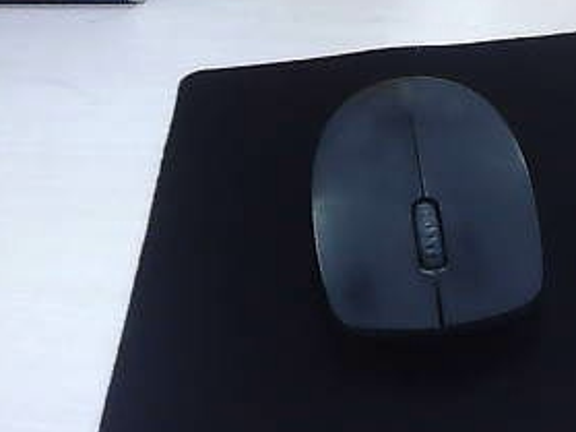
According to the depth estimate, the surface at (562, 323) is 25 cm from the camera.
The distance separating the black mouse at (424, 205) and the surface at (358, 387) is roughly 5 cm.
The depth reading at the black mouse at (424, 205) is 25 cm.
